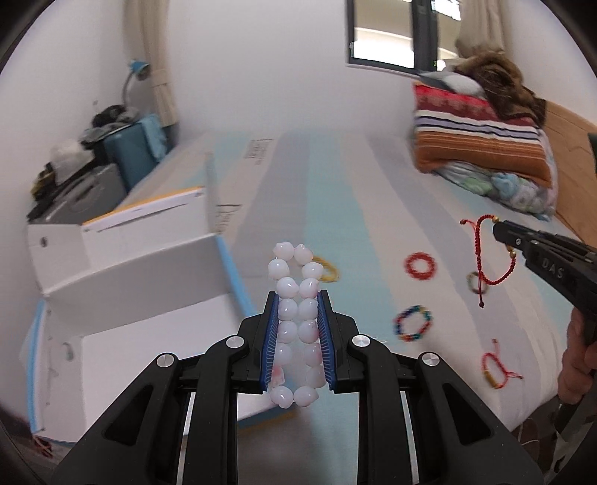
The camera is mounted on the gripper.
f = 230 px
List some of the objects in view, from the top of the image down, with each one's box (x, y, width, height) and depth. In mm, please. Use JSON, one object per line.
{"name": "blue suitcase", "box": [101, 123, 56, 69], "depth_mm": 741}
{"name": "yellow bracelet", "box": [312, 256, 28, 27], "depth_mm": 402}
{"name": "colorful bead bracelet", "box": [394, 305, 38, 37], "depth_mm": 318}

